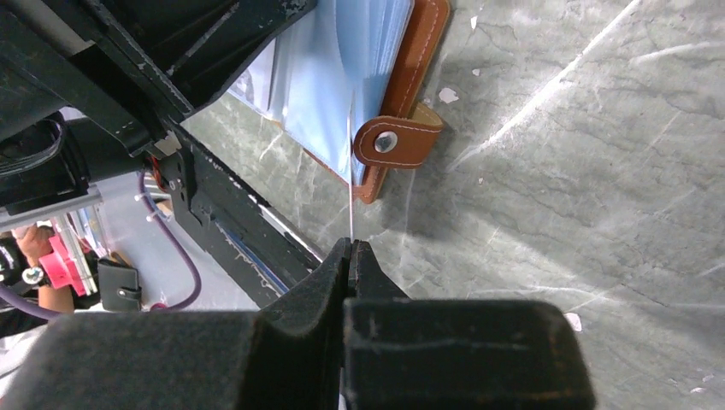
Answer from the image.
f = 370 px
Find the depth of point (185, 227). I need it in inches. 16.1 inches
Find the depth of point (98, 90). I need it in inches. 4.7 inches
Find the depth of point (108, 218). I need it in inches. 27.4 inches
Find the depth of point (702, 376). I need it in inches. 5.0 inches
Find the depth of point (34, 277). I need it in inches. 44.2 inches
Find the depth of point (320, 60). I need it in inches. 7.2 inches
